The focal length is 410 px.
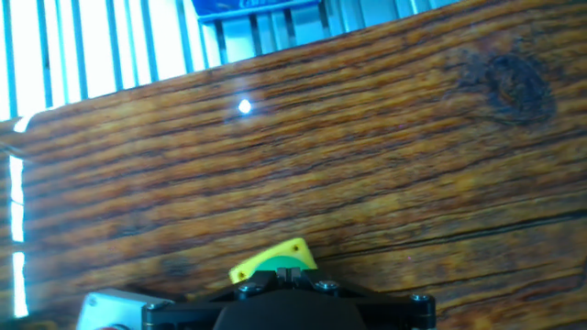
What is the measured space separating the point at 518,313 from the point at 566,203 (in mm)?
124

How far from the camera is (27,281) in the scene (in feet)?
1.40

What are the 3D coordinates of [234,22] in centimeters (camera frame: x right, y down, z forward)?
(-7.1, -15.9, 47.7)

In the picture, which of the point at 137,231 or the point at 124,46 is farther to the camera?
the point at 124,46

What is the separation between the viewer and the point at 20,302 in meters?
0.42

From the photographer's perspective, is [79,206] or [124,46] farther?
[124,46]

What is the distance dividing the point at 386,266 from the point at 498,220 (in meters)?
0.12

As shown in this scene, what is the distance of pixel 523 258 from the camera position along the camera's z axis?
0.42 meters

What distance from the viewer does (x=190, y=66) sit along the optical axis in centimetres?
46.8

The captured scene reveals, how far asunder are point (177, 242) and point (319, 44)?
0.873ft

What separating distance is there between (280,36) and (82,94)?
0.758 feet

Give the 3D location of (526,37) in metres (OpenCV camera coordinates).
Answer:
(0.256, -0.138, 0.463)

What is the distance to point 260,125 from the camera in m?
0.45

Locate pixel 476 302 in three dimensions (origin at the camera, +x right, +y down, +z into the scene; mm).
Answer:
(179, 140, 414)

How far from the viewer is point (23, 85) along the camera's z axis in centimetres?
46.8

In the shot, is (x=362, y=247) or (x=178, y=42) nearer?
(x=362, y=247)

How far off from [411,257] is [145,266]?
273mm

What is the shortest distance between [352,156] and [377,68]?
0.10m

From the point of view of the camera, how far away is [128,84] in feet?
1.53

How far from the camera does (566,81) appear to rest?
1.485 feet

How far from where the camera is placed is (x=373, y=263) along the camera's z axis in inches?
16.66
